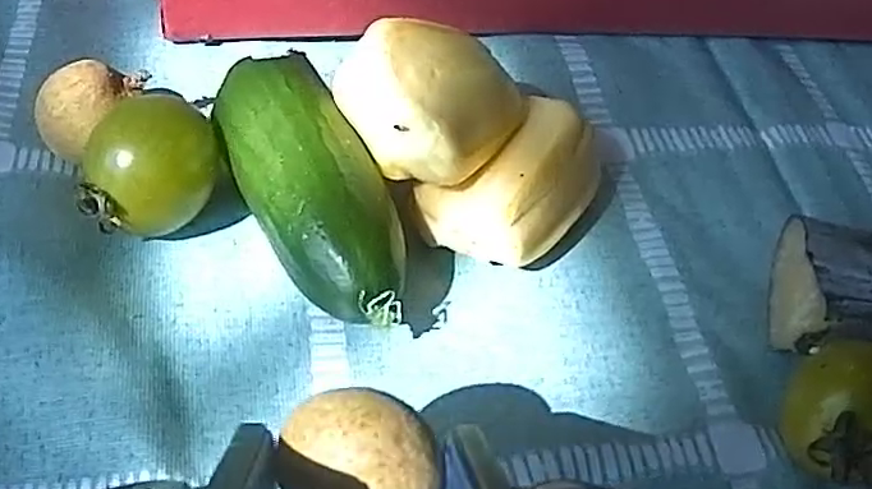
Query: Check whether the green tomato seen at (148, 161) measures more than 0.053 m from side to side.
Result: No
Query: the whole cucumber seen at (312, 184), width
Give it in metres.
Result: 0.030 m
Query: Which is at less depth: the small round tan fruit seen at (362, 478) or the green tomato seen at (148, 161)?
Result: The small round tan fruit
